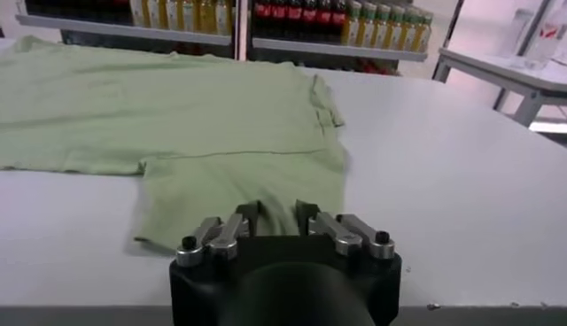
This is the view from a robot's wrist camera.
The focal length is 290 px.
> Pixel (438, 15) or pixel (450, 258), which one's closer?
Of pixel (450, 258) and pixel (438, 15), the lower depth value goes to pixel (450, 258).
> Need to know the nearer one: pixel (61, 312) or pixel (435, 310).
Measured from the camera, the closer of pixel (61, 312) and pixel (435, 310) is pixel (61, 312).
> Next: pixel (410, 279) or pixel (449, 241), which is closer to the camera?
Checking pixel (410, 279) against pixel (449, 241), the one with less depth is pixel (410, 279).
